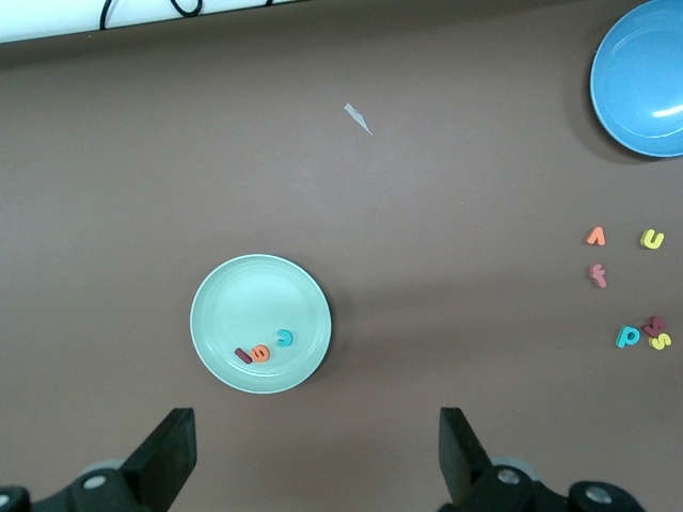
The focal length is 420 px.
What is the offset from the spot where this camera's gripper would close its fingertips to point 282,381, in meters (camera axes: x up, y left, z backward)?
(-0.109, 0.078, -0.422)

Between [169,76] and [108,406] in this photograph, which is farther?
[108,406]

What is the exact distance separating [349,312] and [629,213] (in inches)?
15.99

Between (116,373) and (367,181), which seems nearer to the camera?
(367,181)

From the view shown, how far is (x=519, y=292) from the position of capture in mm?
576

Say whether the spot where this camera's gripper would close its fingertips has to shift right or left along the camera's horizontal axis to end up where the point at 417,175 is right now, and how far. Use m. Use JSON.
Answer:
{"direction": "right", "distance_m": 0.110}

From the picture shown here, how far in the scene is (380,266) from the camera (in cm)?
58.2

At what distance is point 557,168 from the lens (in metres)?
0.557

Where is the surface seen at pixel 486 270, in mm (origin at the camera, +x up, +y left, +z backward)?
(-14, -197, -575)

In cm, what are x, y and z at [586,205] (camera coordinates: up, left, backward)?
(7.6, -33.0, -56.1)

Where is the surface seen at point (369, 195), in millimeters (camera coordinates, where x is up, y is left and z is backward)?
(90, -34, -573)

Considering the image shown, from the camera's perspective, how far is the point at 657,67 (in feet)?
1.755

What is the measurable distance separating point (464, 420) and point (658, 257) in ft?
1.913

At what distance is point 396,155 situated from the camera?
0.566 metres

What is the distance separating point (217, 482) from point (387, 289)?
1.292 ft

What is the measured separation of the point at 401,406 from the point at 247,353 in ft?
0.779

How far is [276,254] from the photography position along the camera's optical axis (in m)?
0.588

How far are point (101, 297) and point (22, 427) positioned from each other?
0.805ft

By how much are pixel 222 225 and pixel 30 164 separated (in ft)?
0.962

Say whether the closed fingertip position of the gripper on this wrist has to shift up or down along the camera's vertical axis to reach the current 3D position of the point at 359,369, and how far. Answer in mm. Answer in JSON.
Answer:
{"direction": "down", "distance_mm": 95}

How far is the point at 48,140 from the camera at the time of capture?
586 mm

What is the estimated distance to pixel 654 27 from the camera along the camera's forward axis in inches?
20.70

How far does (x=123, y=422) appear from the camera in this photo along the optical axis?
622 mm

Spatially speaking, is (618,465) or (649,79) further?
(618,465)

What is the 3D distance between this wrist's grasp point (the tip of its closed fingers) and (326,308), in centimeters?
40.5
